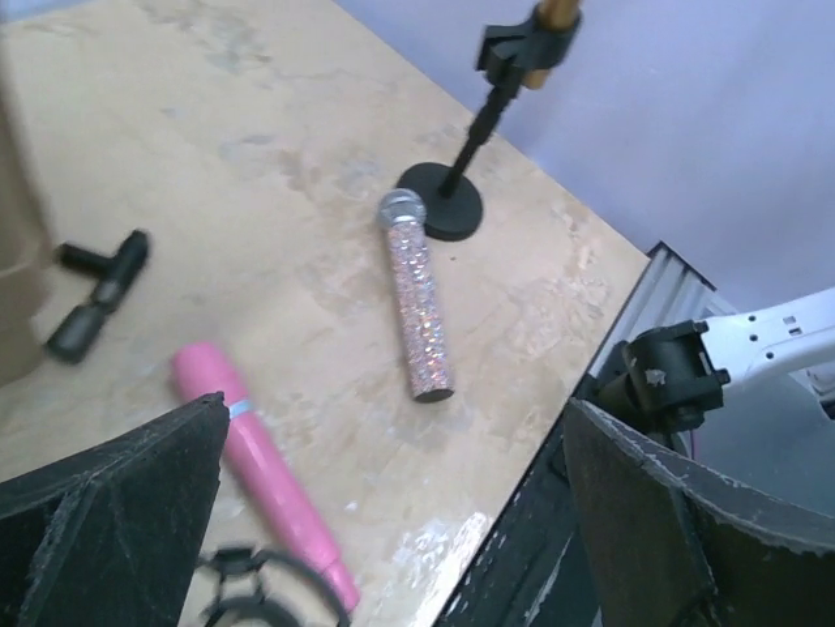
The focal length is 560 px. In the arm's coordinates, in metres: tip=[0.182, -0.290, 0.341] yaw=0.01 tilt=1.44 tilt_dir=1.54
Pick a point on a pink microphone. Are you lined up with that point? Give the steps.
Pink microphone: pixel (200, 366)
Spot straight below the gripper: (268, 590)
Error right in the picture ≈ -0.080 m
Error up in the picture ≈ 0.150 m
Picture right, in the arm's axes = (cos(yaw), sin(yaw)) = (cos(0.01), sin(0.01)) = (1.000, 0.010)
Picture up, in the arm's axes = (-sin(yaw), cos(yaw)) = (-0.010, 1.000)
Move = error right × picture right + error up × picture up = -0.080 × (1.000, 0.010) + 0.150 × (-0.010, 1.000) = (-0.082, 0.149) m
Target = tip + move = (0.182, -0.290) + (-0.082, 0.149) = (0.100, -0.141) m
Distance to move = √((-0.082)² + 0.149²) = 0.170 m
Lined up (within 0.02 m)? 0.170 ≥ 0.02, so no
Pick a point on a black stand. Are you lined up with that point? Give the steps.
Black stand: pixel (522, 48)
Spot straight below the gripper: (268, 590)
Error right in the picture ≈ 0.128 m
Error up in the picture ≈ 0.394 m
Picture right, in the arm's axes = (cos(yaw), sin(yaw)) = (cos(0.01), sin(0.01)) = (1.000, 0.010)
Picture up, in the arm's axes = (-sin(yaw), cos(yaw)) = (-0.010, 1.000)
Move = error right × picture right + error up × picture up = 0.128 × (1.000, 0.010) + 0.394 × (-0.010, 1.000) = (0.124, 0.395) m
Target = tip + move = (0.182, -0.290) + (0.124, 0.395) = (0.306, 0.105) m
Distance to move = √(0.124² + 0.395²) = 0.414 m
Lined up (within 0.02 m)? 0.414 ≥ 0.02, so no
